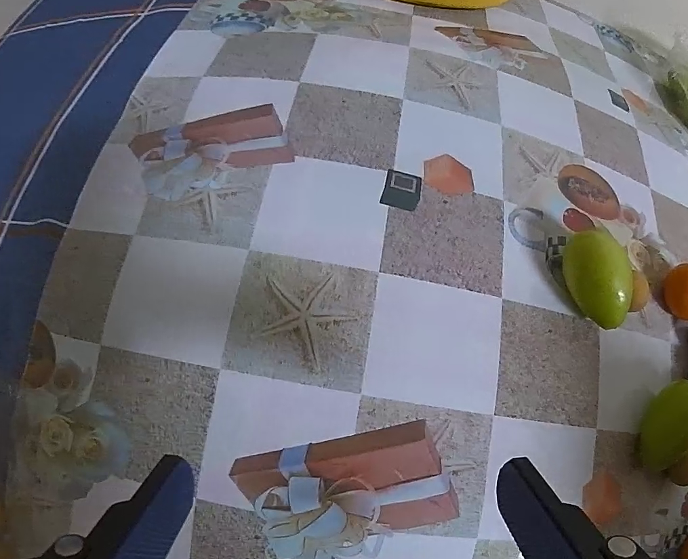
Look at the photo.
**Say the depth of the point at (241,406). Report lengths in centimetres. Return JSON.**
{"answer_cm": 17.8}

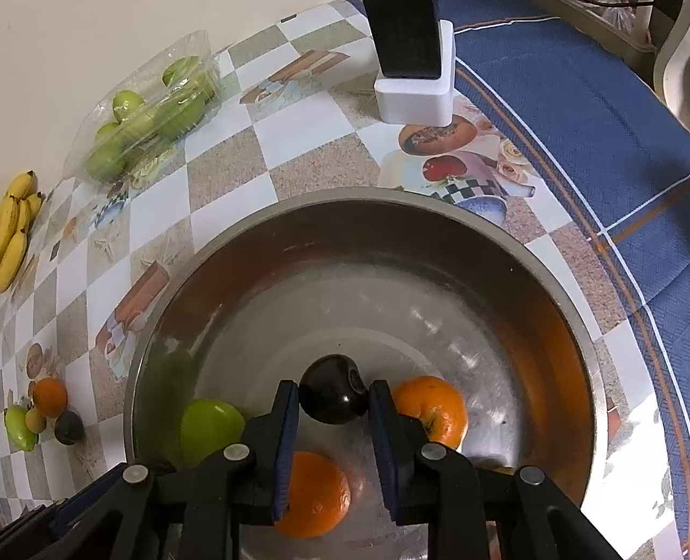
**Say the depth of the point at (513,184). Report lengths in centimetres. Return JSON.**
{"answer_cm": 16.8}

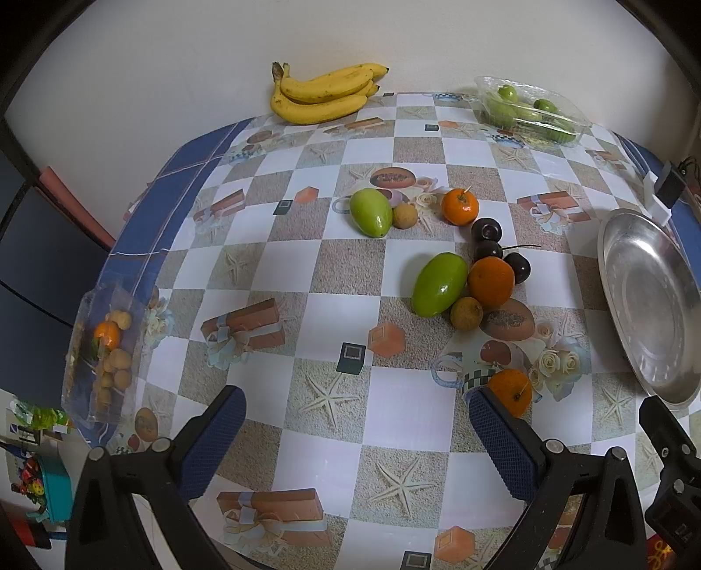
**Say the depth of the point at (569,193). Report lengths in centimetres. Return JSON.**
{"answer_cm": 23.5}

